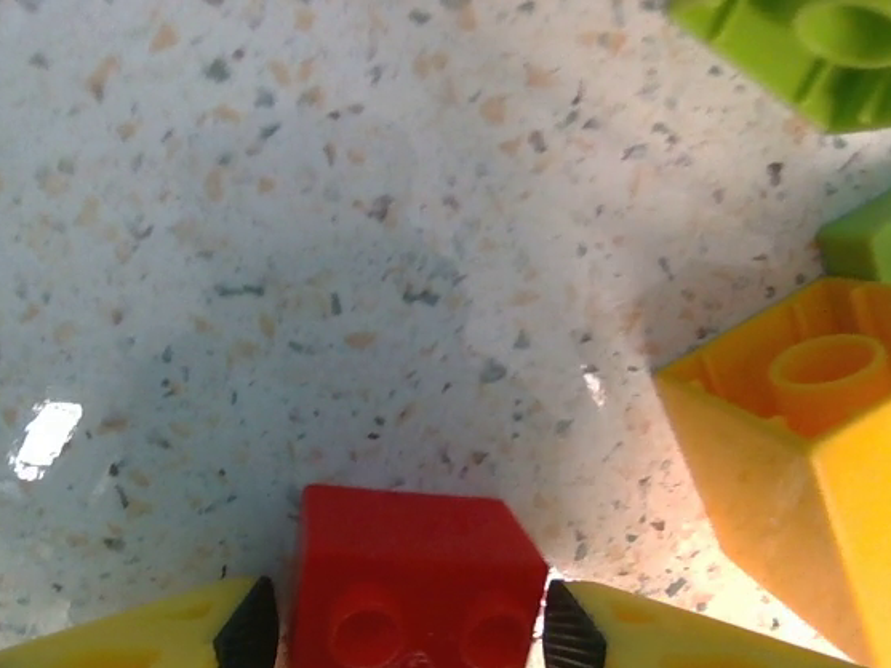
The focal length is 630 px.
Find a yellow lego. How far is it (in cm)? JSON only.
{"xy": [791, 411], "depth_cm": 7.5}
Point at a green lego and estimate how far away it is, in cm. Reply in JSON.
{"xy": [834, 56], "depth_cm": 7.4}
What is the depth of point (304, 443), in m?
0.09
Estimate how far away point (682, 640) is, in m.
0.07
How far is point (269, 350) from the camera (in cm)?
8.5
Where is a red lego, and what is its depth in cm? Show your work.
Pixel: (421, 587)
Opposite edges: (291, 625), (530, 644)
Span in the image = sqrt((530 - 291)^2 + (644 - 625)^2) = 240 px
True span ≈ 3.2 cm
Distance from the camera = focal length * true span / span in the image = 630 * 3.2 / 240 = 8.4 cm
